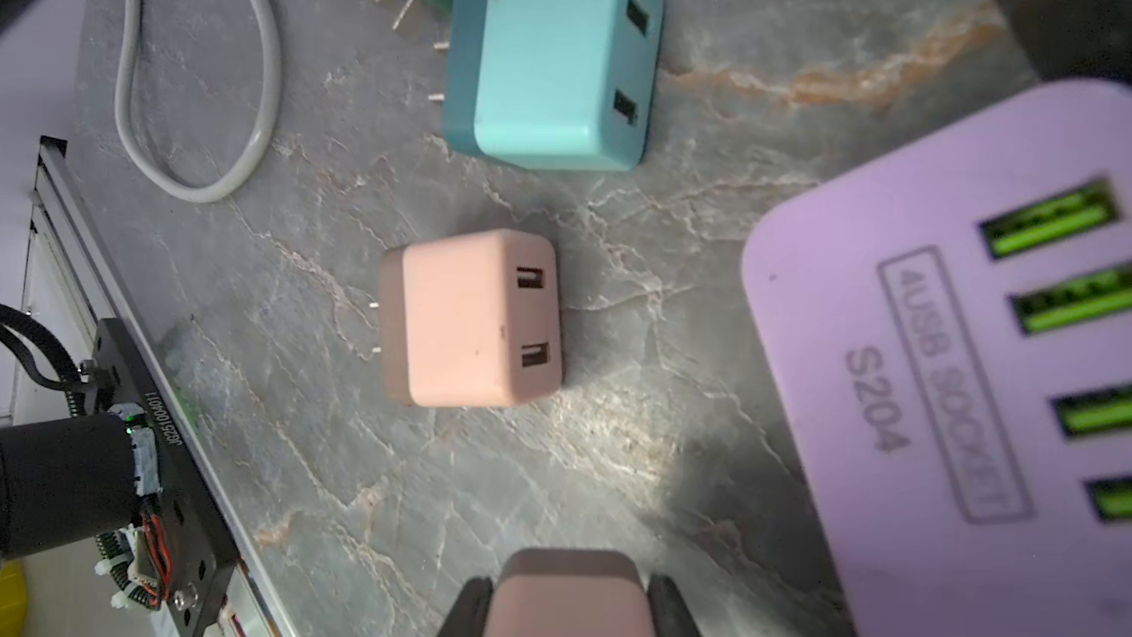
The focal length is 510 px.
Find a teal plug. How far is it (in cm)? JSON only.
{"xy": [558, 11], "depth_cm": 10.6}
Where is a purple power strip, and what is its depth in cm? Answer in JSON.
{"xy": [986, 568], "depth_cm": 6.5}
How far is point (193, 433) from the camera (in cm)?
28.0
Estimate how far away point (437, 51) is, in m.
0.164
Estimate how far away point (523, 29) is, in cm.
11.0
